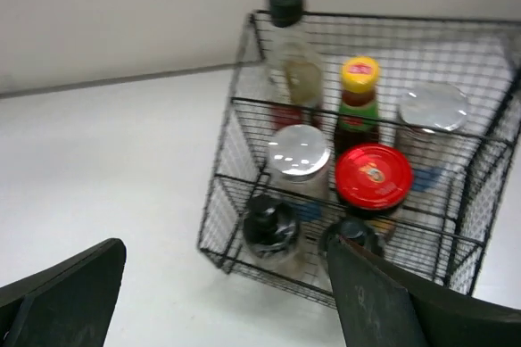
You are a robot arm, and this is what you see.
the red-lidded jar located at (x=373, y=172) distance from viewpoint (m) ... 0.315
the red-lidded jar located at (x=373, y=172) left/right from fingers (m; count left as positive) ... -0.127
